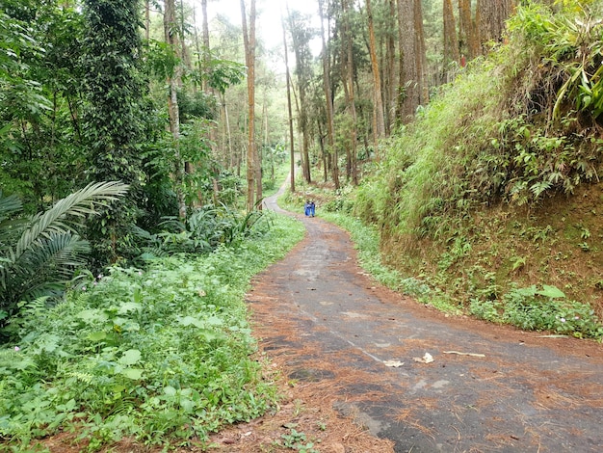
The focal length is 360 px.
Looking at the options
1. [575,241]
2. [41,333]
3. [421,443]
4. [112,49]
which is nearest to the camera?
[421,443]

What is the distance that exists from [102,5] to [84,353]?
701 centimetres

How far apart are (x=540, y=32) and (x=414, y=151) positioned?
12.8 feet

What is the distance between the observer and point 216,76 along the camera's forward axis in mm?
10664

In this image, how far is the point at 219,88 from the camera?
11188 mm

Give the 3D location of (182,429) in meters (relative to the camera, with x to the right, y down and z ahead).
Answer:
(-0.77, 1.30, 2.32)

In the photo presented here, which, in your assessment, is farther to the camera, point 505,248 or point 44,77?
point 44,77

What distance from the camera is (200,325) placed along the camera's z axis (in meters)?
3.41

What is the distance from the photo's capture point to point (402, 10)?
38.1 ft

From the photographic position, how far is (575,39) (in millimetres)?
5398

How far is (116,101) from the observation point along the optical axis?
7344 millimetres

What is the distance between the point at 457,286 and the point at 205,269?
4.27m

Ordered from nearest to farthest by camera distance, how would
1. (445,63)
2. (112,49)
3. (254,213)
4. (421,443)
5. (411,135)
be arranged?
(421,443), (112,49), (411,135), (254,213), (445,63)

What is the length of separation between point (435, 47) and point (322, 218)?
19.1 m

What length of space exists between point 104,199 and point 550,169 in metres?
7.61

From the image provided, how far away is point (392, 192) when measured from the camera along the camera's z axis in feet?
32.6

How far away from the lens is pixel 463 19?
1466 centimetres

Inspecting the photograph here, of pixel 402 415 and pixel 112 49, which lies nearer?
pixel 402 415

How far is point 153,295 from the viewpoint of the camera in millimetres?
4367

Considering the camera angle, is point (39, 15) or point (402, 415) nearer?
point (402, 415)

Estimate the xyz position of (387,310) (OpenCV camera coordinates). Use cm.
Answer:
(133, 130, 559)

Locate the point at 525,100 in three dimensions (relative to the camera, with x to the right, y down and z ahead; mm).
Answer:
(3591, -2016, 5789)

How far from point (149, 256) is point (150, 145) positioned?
2.83 m
